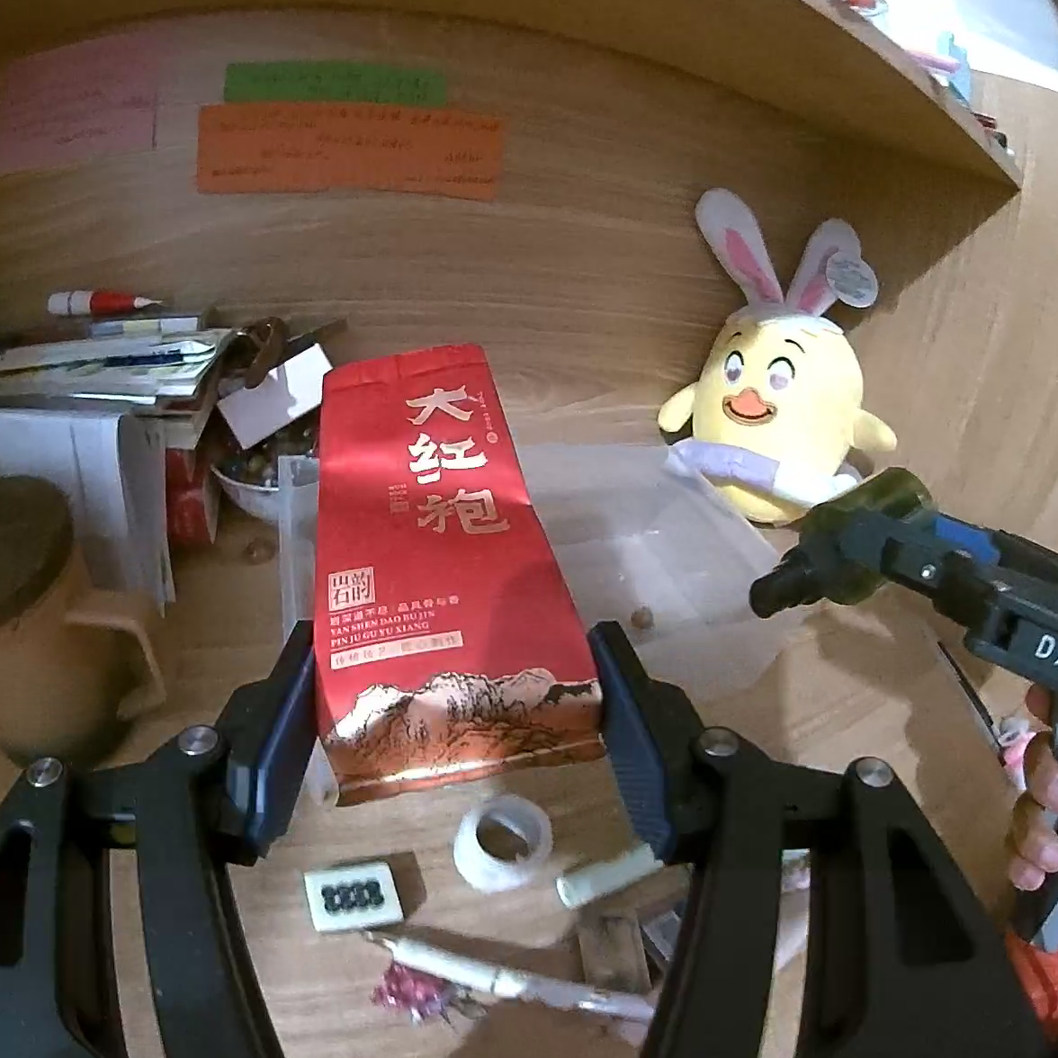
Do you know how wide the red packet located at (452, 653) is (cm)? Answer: around 5.3 centimeters
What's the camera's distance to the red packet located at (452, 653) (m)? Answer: around 0.103 meters
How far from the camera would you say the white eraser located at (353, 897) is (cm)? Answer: around 16.4 centimeters
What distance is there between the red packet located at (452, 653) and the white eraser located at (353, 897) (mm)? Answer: around 140 millimeters
